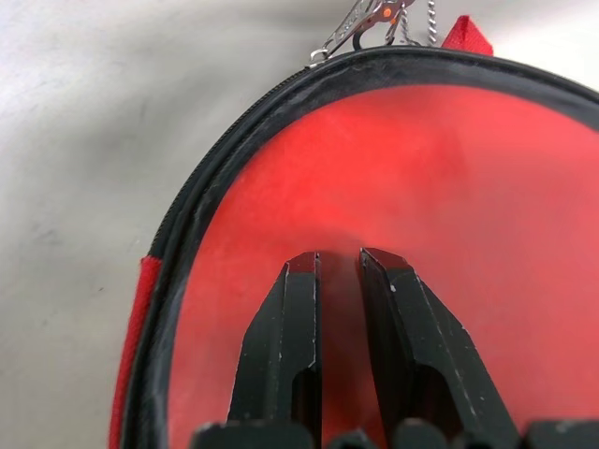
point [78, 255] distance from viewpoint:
4.6 inches
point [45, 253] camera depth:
4.7 inches
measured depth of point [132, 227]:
4.8 inches
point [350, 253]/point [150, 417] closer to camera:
Point [150, 417]
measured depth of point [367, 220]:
4.5 inches
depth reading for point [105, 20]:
6.6 inches
